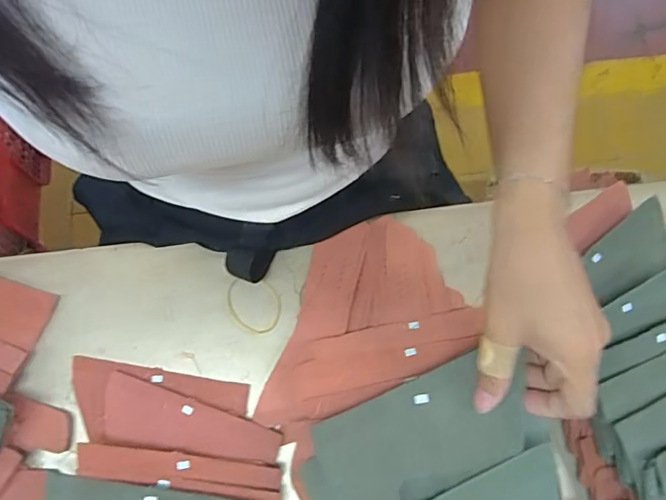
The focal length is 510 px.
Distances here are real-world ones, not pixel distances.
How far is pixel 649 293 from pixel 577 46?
0.655ft

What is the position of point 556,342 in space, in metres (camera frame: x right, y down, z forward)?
(0.127, 0.052, 0.289)

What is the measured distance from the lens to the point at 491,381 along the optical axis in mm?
312

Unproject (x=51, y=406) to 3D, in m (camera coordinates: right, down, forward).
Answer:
(-0.223, 0.124, 0.403)

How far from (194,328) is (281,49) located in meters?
0.278

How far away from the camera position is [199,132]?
0.783 feet

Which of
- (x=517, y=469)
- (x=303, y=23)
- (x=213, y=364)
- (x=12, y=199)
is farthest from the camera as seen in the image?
(x=12, y=199)

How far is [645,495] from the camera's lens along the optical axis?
352 mm

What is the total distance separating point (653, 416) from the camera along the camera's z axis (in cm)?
36.4

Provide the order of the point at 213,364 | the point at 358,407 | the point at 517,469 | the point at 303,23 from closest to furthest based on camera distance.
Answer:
the point at 303,23
the point at 517,469
the point at 358,407
the point at 213,364

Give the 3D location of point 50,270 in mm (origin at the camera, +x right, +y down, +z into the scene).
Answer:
(-245, 18, 441)

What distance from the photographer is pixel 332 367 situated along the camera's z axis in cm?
38.2

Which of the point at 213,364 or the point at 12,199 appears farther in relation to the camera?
the point at 12,199

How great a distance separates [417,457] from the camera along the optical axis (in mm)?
339

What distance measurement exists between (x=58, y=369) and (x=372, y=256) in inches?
10.84

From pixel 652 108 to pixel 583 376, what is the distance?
1.566 meters

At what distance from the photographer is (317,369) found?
38.4cm

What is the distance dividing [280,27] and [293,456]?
31.4 centimetres

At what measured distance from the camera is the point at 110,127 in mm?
220

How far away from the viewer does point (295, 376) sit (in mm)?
391

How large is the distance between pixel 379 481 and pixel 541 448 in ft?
0.345

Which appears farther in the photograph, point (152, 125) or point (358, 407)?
point (358, 407)
